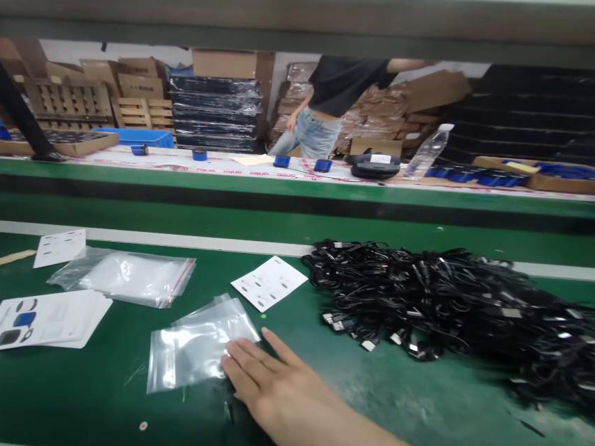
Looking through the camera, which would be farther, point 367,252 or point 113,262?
point 367,252

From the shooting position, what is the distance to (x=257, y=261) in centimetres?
38.2

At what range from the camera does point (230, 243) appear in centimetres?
40.6

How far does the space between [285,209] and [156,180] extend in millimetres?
406

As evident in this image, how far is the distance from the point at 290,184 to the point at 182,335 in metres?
0.60

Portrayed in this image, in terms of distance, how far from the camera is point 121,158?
711mm

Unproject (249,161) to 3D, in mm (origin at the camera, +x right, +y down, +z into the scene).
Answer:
(-194, -332, 866)

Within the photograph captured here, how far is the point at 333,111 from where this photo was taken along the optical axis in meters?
1.14

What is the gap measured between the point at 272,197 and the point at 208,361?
480 millimetres

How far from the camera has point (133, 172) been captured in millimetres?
605

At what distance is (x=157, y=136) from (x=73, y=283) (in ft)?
4.67

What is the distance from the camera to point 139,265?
0.30 meters

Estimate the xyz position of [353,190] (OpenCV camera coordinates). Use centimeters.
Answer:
(17.1, -13.7, 75.8)

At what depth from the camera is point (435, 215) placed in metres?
0.68

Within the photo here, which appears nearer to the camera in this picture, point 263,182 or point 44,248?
point 44,248

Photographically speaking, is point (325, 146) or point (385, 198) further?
point (325, 146)

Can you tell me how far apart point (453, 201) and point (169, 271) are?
2.718ft

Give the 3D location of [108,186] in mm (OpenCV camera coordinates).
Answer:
(-524, -137, 503)

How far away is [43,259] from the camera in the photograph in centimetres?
27.6

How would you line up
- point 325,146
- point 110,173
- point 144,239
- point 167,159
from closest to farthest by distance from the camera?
point 144,239, point 110,173, point 167,159, point 325,146

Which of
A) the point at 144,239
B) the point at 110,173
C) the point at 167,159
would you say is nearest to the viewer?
the point at 144,239

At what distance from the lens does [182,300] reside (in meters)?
0.28

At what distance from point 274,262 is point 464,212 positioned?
0.60 metres
